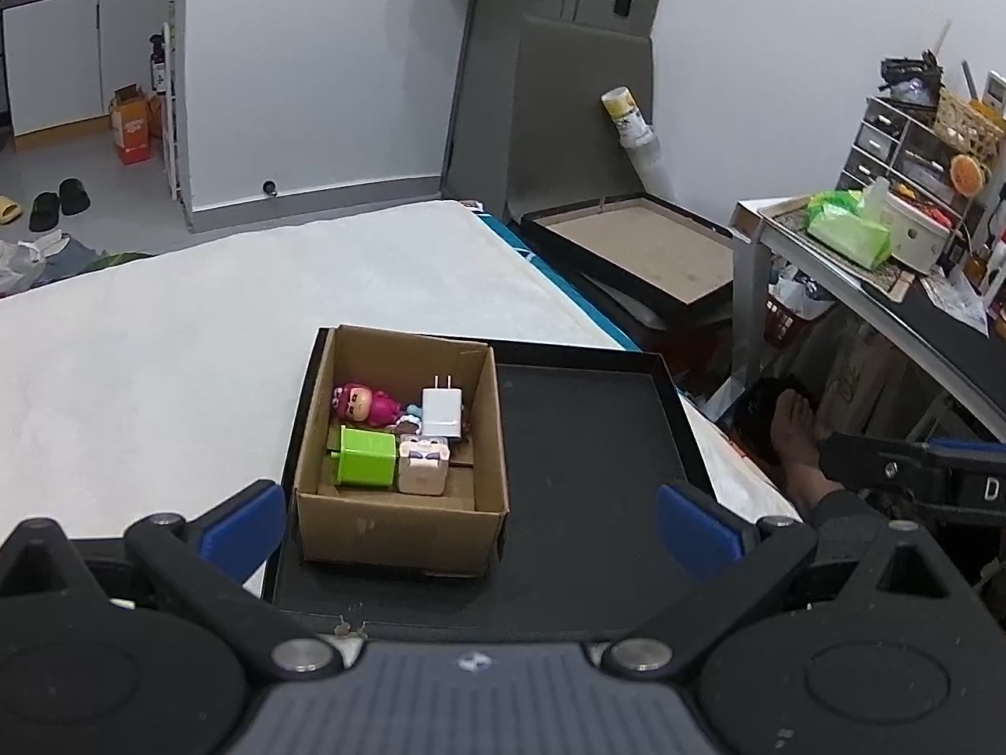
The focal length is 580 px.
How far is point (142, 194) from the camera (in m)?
1.78
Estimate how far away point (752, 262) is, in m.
0.67
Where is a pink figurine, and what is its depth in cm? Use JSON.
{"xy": [355, 402], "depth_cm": 54.1}
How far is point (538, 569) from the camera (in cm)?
47.6
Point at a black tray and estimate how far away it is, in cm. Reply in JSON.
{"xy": [597, 430], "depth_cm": 61.6}
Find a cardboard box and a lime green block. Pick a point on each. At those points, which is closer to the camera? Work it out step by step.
Cardboard box: pixel (450, 532), depth ~ 40.6 cm
Lime green block: pixel (368, 454), depth ~ 47.8 cm
Depths: 40.6 < 47.8
Answer: cardboard box
